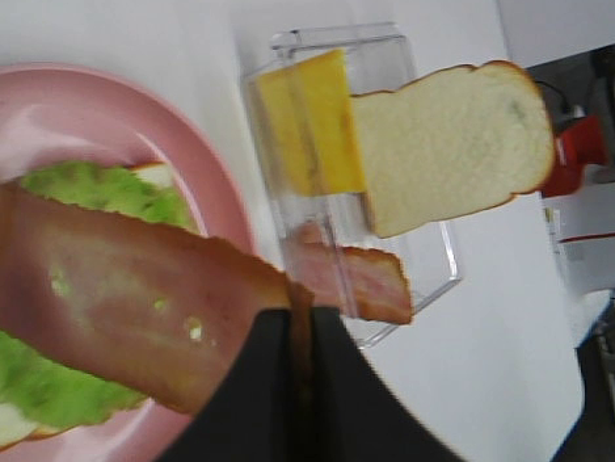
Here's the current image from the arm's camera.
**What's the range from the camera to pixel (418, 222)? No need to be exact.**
~464 mm

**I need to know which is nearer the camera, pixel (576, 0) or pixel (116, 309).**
pixel (116, 309)

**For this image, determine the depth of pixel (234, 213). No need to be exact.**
~351 mm

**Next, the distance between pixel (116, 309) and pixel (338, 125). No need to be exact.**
~236 mm

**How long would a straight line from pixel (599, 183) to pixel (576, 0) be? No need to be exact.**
~1371 mm

